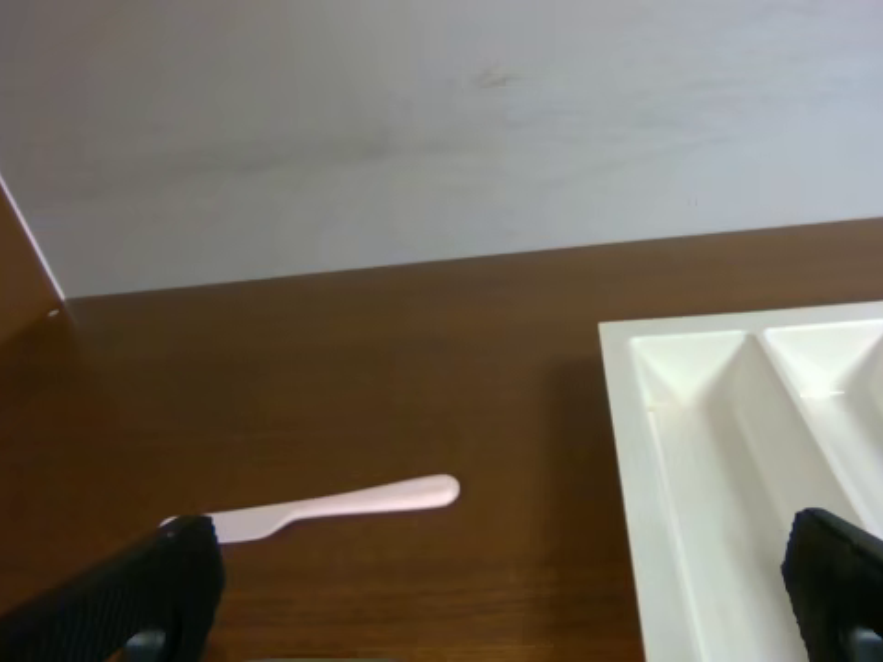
Question: Should the TCP slide left or right to align with the handle seen at (422,493)?
Answer: left

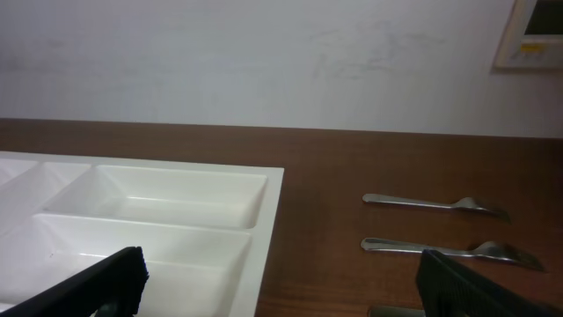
Question: Should the TCP slide left or right to align with the metal spoon seen at (468,203)?
Answer: right

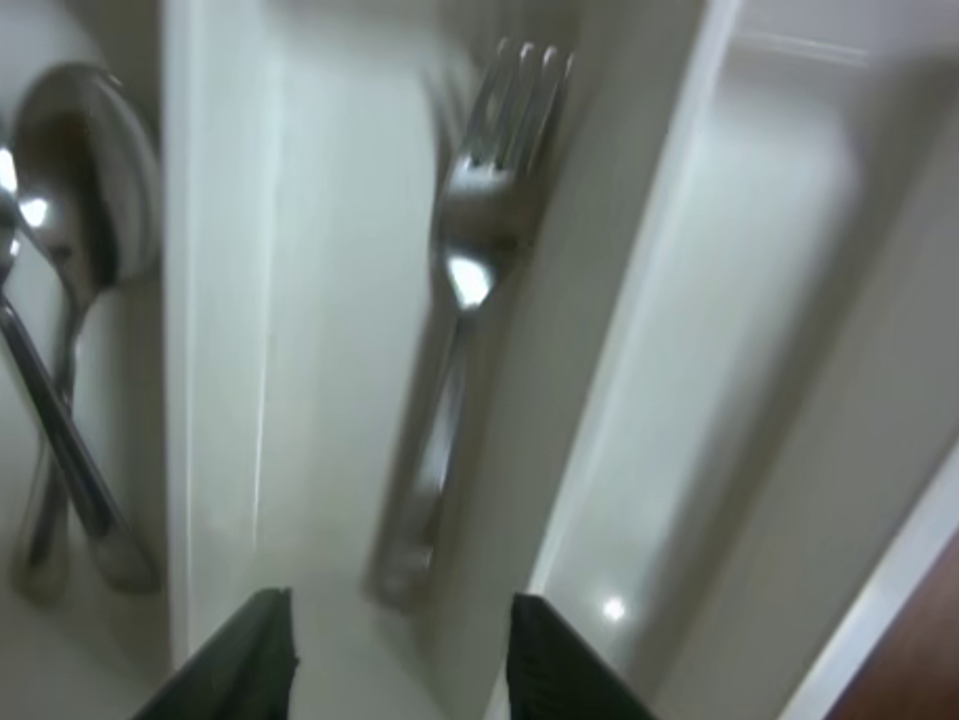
Question: Should the TCP slide left or right to align with the spoon seen at (86,160)?
Answer: left

